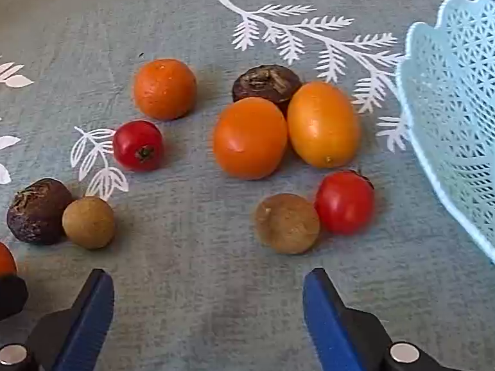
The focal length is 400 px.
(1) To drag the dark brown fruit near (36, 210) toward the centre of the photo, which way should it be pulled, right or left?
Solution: right
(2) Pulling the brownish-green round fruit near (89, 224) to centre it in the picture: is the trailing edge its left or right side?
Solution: left
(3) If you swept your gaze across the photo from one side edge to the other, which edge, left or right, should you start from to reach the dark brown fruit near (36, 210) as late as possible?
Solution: right
